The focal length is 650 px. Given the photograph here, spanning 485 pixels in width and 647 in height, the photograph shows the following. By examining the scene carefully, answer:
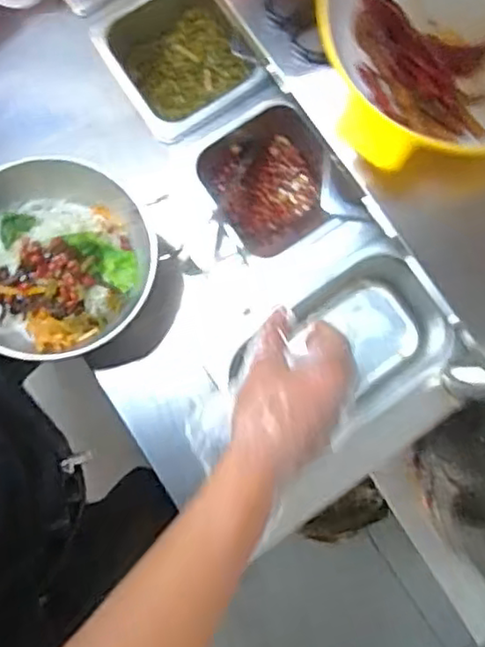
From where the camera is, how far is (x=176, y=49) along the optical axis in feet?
2.63

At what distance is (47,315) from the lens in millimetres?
620

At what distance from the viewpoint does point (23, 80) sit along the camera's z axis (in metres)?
0.87

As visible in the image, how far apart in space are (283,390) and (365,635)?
112.3cm

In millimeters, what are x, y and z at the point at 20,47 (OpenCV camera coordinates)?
(-286, -363, 835)

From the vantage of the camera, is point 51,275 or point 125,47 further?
point 125,47

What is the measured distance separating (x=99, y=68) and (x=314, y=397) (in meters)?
0.60

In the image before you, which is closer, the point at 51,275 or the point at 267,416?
the point at 267,416

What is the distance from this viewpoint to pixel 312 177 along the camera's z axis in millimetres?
806

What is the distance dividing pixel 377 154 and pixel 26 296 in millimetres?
360

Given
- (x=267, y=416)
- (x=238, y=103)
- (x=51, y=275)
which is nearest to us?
(x=267, y=416)

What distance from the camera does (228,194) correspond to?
2.549 feet

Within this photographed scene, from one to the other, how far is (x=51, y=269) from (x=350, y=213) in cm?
31.9

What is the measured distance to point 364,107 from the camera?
431mm

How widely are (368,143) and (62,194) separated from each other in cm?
34.1

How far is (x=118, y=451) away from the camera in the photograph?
1.32m

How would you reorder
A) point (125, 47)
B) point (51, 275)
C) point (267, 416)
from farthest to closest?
point (125, 47) > point (51, 275) > point (267, 416)

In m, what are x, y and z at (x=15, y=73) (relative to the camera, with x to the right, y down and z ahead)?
(-0.300, -0.338, 0.863)

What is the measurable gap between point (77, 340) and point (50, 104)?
1.401 ft

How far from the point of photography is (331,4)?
0.48m

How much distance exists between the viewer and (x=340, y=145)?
56.3 cm

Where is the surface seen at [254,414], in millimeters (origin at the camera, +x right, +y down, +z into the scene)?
(11, 62, 479)

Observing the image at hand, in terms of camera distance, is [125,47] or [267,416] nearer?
[267,416]
